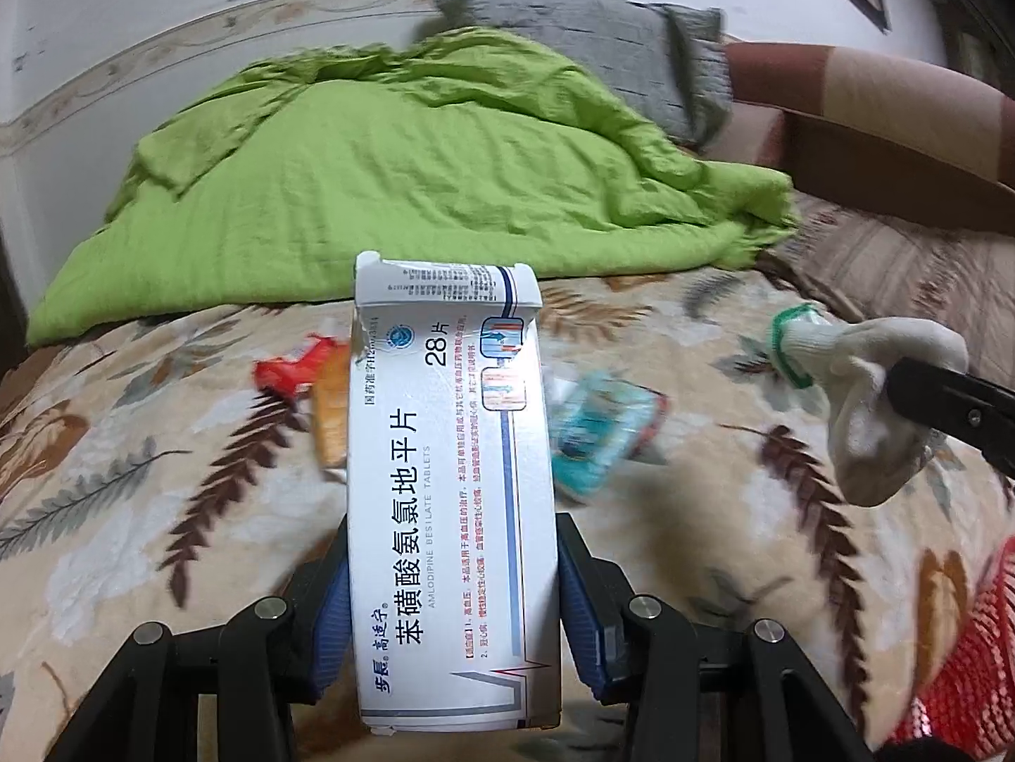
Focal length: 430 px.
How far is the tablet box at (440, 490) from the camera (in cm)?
10.3
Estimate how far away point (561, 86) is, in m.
0.574
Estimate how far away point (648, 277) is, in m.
0.529
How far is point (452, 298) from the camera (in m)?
0.102
